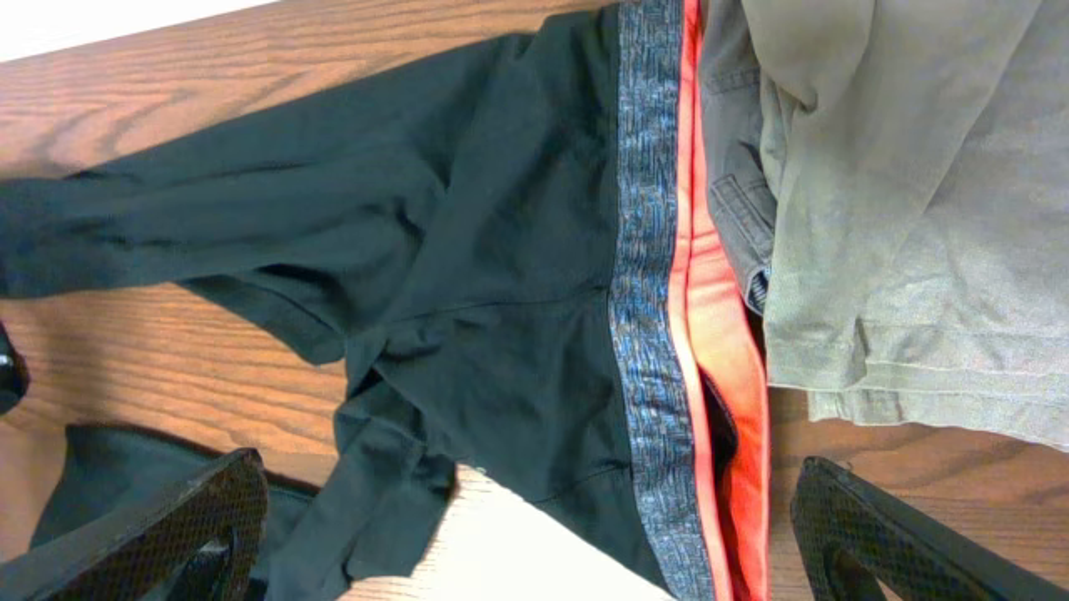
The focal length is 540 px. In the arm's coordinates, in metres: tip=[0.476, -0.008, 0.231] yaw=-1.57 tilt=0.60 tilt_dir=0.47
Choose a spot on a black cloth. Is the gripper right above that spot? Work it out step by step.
Black cloth: at (385, 216)
Spot straight below the gripper: (644, 398)
Offset right in the image ≈ -0.182 m
Offset up in the image ≈ 0.120 m
Image right, in the arm's axes = (cos(yaw), sin(yaw)) = (cos(-1.57), sin(-1.57)) = (0.001, -1.000)
Image up, in the arm's axes = (-sin(yaw), cos(yaw)) = (1.000, 0.001)
Move = offset right × image right + offset up × image up = -0.182 × (0.001, -1.000) + 0.120 × (1.000, 0.001) = (0.120, 0.182) m
Target = tip + move = (0.476, -0.008) + (0.120, 0.182) = (0.596, 0.174) m
Distance to move = √(0.120² + 0.182²) = 0.218 m
Lined up (within 0.02 m)? 0.218 ≥ 0.02, so no
